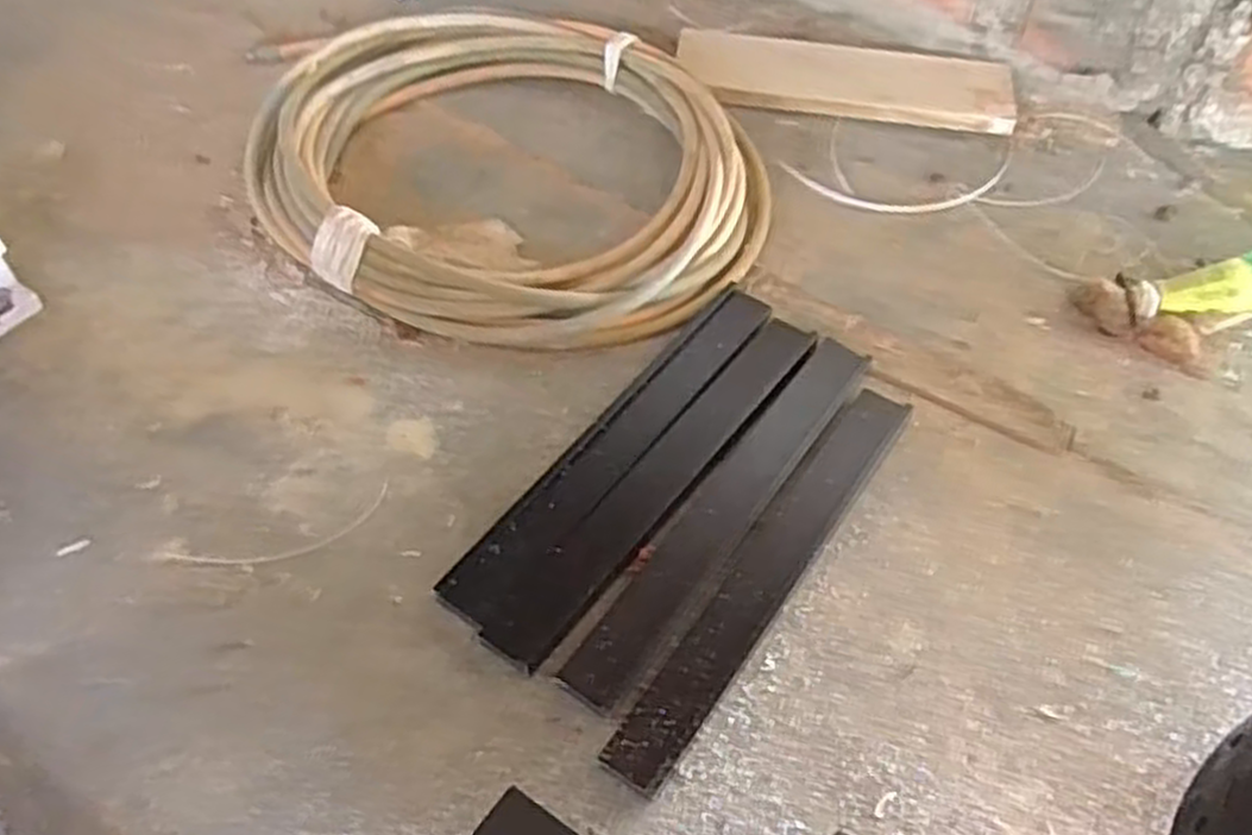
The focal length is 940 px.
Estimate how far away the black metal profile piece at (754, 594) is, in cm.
68.8
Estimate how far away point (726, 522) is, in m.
0.70
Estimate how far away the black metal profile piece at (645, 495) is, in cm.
72.6
